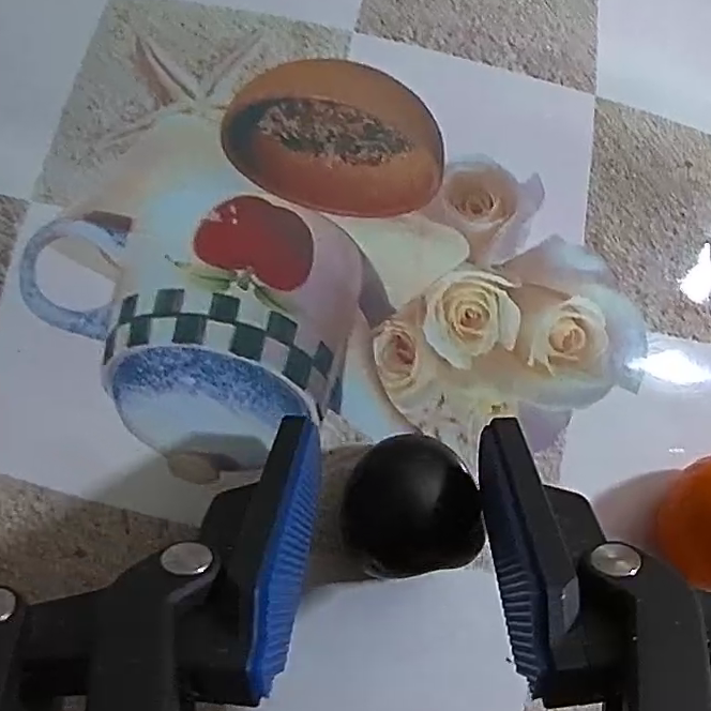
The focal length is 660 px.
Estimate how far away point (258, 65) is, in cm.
15.6
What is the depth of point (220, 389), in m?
0.135
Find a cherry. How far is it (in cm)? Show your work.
Location: (252, 236)
Opposite edges: (203, 219), (313, 260)
Size in pixels = sqrt((313 - 203)**2 + (260 - 219)**2) = 117 px
Actual size ~ 2.7 cm
Depth = focal length * actual size / size in pixels = 660 * 2.7 / 117 = 15.2 cm
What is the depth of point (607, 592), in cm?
7.0
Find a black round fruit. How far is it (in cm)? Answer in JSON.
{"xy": [412, 501], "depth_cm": 11.2}
